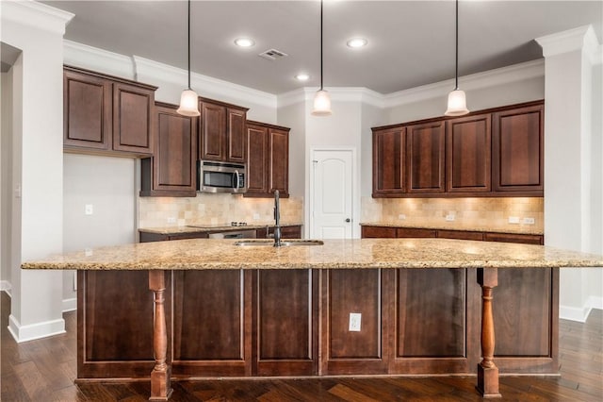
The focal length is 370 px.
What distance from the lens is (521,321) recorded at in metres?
2.59

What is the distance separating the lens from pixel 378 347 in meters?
2.57

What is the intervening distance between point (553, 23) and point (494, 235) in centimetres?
227

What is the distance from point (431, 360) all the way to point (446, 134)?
342 cm

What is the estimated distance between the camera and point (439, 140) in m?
5.19

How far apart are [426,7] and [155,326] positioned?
339 centimetres

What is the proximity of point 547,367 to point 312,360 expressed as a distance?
5.35ft

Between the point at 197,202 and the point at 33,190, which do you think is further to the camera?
the point at 197,202

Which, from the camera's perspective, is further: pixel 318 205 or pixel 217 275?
pixel 318 205

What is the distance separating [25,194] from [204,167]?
76.8 inches

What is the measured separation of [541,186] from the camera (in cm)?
420

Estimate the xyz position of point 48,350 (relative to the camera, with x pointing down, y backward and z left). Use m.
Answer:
(1.21, -3.02, 2.05)

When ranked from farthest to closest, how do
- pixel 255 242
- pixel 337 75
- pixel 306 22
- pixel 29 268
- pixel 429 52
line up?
pixel 337 75 > pixel 429 52 > pixel 306 22 > pixel 255 242 > pixel 29 268

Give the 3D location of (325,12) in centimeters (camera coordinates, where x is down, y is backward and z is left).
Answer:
(-174, -346, -22)

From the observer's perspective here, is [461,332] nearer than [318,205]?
Yes

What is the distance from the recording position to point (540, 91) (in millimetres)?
4598

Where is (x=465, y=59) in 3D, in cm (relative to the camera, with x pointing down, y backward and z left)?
(-172, -457, -201)

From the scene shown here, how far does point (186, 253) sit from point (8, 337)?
223 cm

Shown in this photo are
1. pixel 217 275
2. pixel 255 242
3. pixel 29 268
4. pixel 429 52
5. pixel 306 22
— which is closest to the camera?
pixel 29 268

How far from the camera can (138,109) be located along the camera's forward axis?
13.3 ft

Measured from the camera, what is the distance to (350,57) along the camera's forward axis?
4492 mm

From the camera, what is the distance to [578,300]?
3875 mm

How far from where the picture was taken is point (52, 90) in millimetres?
3400
